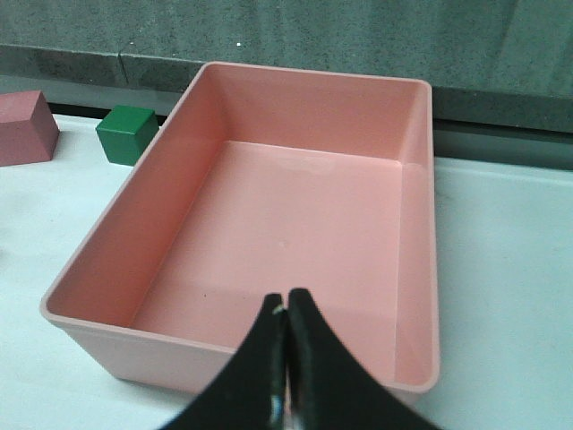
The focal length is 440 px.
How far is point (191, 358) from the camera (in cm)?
27.0
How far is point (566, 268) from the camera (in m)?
0.415
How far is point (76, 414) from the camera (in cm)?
32.2
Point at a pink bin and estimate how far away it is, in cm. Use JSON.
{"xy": [283, 179], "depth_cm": 49.5}
